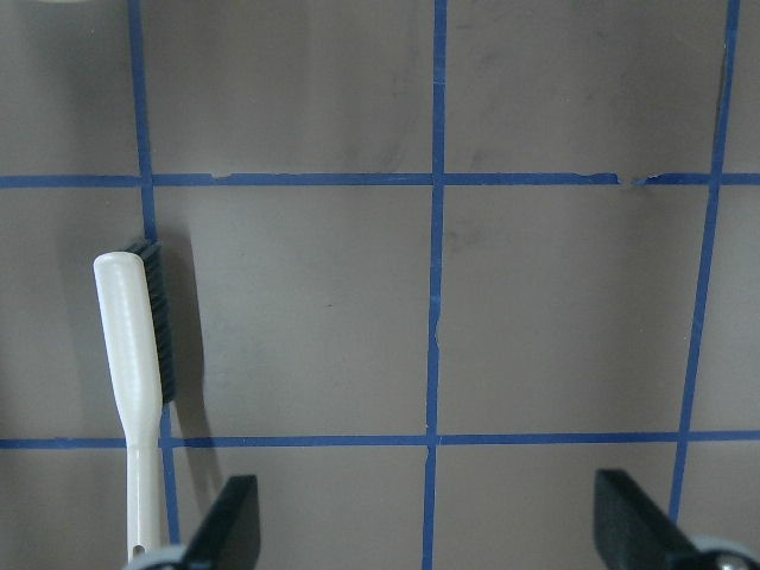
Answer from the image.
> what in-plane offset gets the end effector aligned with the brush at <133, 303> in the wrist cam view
Just 20.5cm left and 2.0cm up.
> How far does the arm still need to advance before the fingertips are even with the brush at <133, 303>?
26.6cm forward.
